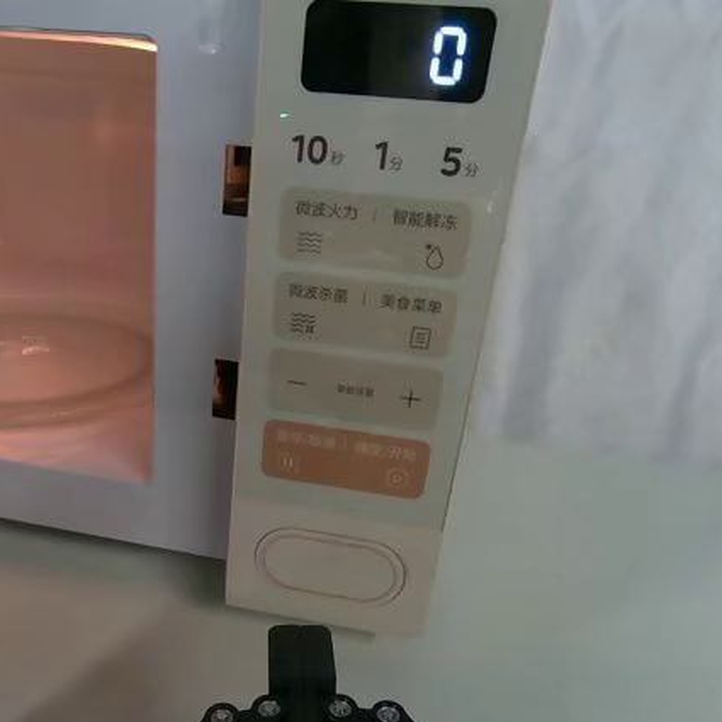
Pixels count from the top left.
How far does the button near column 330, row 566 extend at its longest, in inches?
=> 2.3
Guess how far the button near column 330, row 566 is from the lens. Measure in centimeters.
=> 25.8
